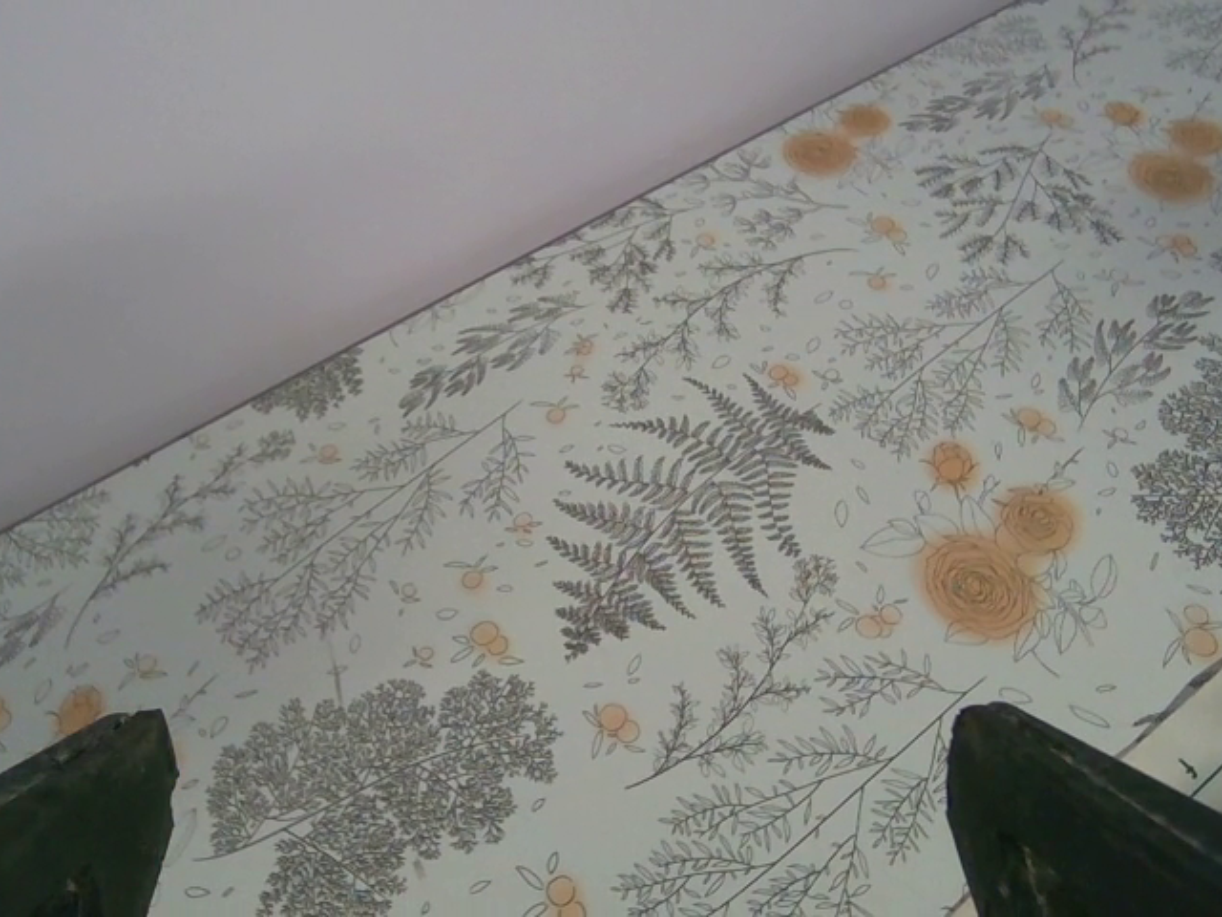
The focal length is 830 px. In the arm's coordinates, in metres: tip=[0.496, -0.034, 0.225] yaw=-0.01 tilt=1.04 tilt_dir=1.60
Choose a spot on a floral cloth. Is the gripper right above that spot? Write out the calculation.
Floral cloth: at (854, 453)
Where the gripper would land: below the picture
Gap right in the picture ≈ 0.117 m
Gap up in the picture ≈ 0.177 m
Picture right, in the arm's axes = (cos(yaw), sin(yaw)) = (cos(-0.01), sin(-0.01)) = (1.000, -0.010)
Picture up, in the arm's axes = (-sin(yaw), cos(yaw)) = (0.010, 1.000)
Move = gap right × picture right + gap up × picture up = 0.117 × (1.000, -0.010) + 0.177 × (0.010, 1.000) = (0.119, 0.176) m
Target = tip + move = (0.496, -0.034) + (0.119, 0.176) = (0.615, 0.142) m
Distance to move = √(0.119² + 0.176²) = 0.212 m
Lined up (within 0.02 m)? 0.212 ≥ 0.02, so no
